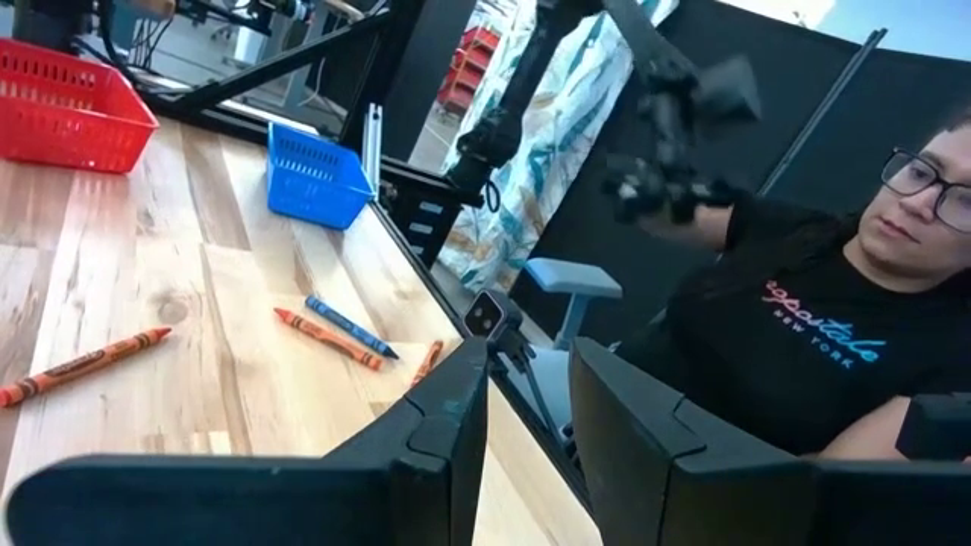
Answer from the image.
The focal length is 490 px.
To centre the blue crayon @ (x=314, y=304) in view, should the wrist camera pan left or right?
Left.
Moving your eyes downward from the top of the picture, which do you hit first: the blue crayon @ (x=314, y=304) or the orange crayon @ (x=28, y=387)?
The blue crayon.
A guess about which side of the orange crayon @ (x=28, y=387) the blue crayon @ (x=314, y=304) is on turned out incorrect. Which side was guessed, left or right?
Left.
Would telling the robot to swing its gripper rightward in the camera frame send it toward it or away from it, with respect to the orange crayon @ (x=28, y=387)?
Away from it.
